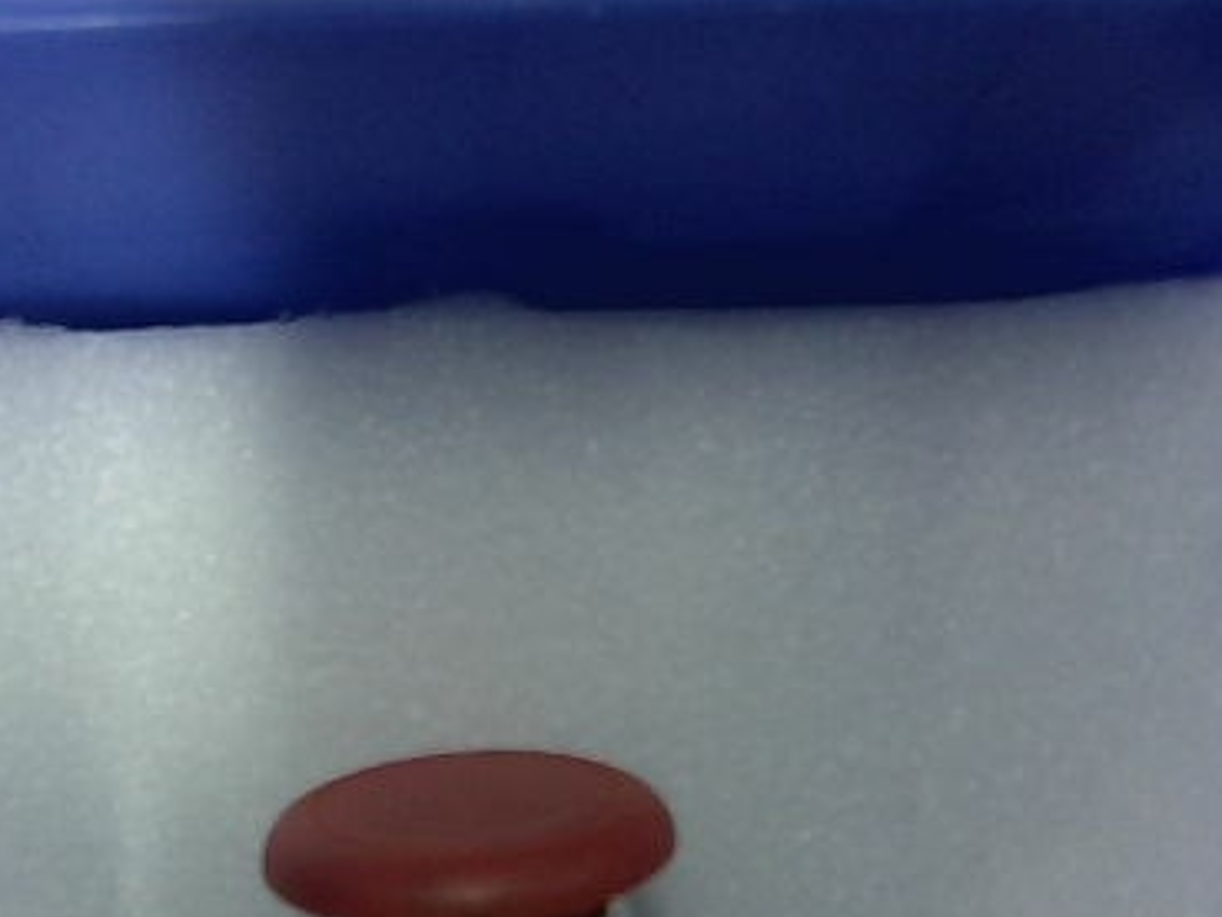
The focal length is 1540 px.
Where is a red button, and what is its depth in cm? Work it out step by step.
Position in the image: (463, 842)
Endpoints: (266, 873), (671, 821)
Apparent size = √((671 − 266)² + (873 − 821)²) = 408 px
Actual size ≈ 4.1 cm
Distance = focal length × actual size / apparent size = 1540 × 4.1 / 408 = 15.5 cm
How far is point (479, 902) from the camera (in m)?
0.142
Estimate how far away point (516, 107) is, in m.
0.136
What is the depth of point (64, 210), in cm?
14.8
